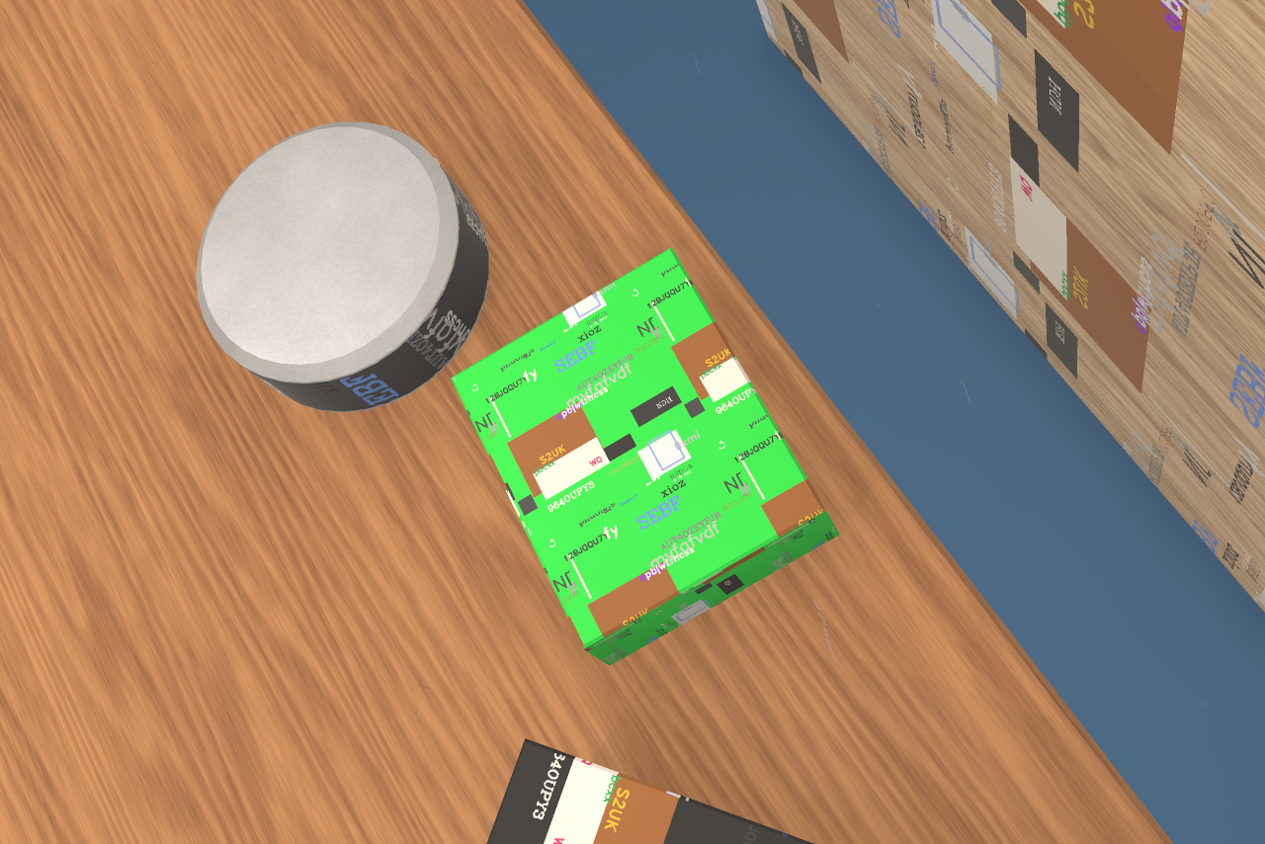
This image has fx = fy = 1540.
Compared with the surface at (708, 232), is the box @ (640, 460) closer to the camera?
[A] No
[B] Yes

B

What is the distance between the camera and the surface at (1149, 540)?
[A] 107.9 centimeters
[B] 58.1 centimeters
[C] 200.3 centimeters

A

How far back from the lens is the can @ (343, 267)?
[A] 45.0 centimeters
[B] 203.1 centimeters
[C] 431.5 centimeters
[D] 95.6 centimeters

A

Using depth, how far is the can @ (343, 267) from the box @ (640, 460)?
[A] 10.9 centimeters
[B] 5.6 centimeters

A

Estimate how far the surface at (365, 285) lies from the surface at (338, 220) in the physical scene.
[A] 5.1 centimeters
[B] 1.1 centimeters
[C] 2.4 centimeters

C

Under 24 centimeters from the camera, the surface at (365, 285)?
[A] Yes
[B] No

B

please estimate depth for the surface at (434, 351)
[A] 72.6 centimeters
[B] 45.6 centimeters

B

